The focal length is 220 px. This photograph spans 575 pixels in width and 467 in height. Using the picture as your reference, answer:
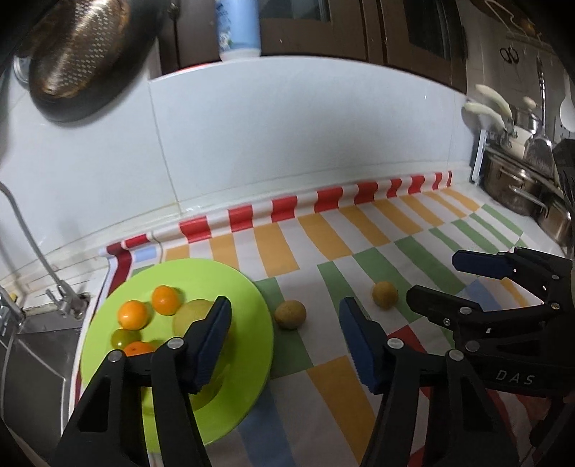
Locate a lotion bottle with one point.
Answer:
[238, 32]

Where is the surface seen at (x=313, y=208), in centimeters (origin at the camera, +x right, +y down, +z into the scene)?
(4.7, -5.8, 35.2)

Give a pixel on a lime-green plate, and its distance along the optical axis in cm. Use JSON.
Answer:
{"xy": [248, 298], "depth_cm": 20.7}

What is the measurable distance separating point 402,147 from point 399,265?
25.5 centimetres

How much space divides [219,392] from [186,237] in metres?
0.24

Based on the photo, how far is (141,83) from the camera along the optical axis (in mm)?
181

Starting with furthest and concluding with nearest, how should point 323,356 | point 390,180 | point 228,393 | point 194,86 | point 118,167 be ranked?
point 390,180 → point 118,167 → point 194,86 → point 323,356 → point 228,393

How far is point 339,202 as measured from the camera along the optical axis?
1.178 feet

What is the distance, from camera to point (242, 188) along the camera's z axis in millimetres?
319

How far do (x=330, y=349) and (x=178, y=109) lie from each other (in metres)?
0.33

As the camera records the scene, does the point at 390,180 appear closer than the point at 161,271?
No

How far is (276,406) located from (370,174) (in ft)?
1.24

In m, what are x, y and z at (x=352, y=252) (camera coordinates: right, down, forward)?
(0.086, 0.011, 0.274)

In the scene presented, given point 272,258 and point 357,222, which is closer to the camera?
point 272,258

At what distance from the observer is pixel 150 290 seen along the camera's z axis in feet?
0.75

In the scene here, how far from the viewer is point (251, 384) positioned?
141 mm

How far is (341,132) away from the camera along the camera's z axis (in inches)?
12.19

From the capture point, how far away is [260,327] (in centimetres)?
18.1

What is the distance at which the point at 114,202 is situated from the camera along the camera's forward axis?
259mm
